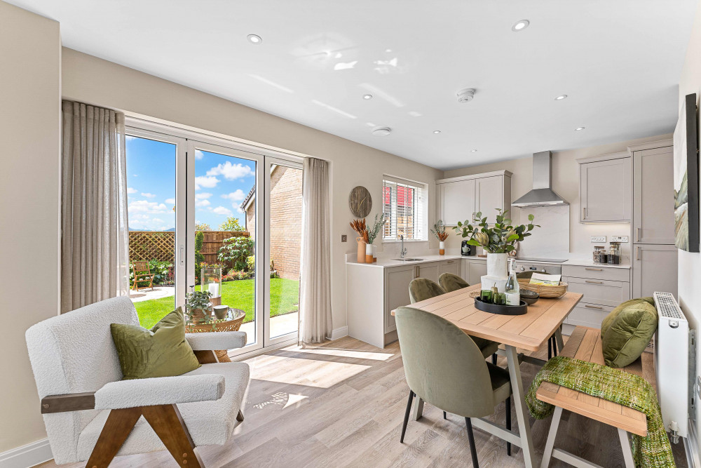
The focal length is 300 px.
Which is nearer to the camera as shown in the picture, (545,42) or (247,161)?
(545,42)

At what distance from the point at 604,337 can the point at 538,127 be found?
238 cm

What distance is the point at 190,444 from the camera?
1260 mm

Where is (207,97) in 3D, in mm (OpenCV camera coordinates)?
(-1272, -1213, 2635)

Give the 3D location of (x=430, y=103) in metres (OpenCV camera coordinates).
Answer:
(0.76, -1.23, 2.79)

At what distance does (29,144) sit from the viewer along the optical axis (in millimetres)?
1691

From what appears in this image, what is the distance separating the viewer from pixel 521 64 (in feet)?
6.93

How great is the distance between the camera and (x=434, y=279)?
4289 millimetres

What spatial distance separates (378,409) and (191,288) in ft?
6.27

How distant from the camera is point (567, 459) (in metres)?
1.53

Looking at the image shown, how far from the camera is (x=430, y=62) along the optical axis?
2.12 meters

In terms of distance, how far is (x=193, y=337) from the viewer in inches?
72.7

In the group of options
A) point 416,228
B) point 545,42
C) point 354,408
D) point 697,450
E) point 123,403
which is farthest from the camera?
point 416,228

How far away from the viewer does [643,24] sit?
1707 mm

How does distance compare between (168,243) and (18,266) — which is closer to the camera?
(18,266)

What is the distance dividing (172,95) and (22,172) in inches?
45.5

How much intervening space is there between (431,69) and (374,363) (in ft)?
8.87

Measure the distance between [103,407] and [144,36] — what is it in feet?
6.81

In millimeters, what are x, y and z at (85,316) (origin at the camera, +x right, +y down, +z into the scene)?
(-1284, 397, 1430)

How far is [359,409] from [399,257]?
2721mm

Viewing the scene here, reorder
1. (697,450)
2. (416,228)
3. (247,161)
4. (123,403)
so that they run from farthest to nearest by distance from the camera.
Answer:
1. (416,228)
2. (247,161)
3. (697,450)
4. (123,403)

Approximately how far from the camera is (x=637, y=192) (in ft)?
11.3

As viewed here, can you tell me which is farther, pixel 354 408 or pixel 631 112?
pixel 631 112
